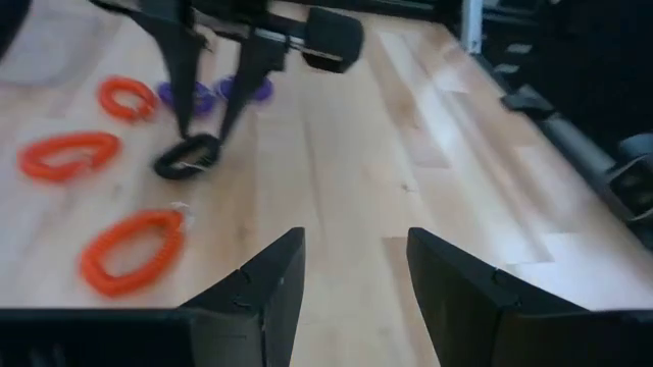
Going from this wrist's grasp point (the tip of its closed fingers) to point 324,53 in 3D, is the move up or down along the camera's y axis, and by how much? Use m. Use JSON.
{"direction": "up", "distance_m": 0.102}

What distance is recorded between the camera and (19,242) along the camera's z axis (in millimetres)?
197

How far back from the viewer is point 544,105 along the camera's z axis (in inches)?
16.75

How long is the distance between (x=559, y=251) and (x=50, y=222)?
37.2 cm

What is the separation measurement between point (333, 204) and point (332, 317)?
89 mm

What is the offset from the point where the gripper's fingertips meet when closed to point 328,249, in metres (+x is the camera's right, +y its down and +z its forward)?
(-0.011, 0.025, 0.122)

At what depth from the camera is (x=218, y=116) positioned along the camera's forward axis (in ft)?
1.01

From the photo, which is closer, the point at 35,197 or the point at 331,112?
the point at 35,197

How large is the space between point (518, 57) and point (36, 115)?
0.76 m

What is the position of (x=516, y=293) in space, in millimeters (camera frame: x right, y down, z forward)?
(37, 21, 64)

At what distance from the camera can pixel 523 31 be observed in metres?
0.62

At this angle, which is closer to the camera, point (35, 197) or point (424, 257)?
point (424, 257)

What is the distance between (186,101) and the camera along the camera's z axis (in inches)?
8.82

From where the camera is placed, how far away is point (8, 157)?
0.24 m

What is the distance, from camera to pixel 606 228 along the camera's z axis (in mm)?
296

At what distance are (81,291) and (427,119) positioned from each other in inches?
13.28

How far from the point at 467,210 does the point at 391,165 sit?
76mm

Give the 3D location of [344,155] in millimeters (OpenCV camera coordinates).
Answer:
(14, -28, 302)

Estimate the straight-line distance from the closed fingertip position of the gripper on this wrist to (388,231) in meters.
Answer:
0.15

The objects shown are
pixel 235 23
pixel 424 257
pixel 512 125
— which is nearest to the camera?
pixel 424 257

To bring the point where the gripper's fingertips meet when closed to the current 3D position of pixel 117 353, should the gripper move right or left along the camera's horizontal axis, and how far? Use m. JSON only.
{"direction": "left", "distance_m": 0.034}

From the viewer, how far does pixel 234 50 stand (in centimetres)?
39.9

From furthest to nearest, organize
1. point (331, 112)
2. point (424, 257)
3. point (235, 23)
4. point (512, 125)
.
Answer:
point (512, 125), point (331, 112), point (235, 23), point (424, 257)

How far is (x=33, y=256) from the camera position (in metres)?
0.19

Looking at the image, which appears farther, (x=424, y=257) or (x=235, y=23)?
(x=235, y=23)

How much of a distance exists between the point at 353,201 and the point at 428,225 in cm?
6.2

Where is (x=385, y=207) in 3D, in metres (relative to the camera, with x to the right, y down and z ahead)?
(0.045, 0.017, 0.268)
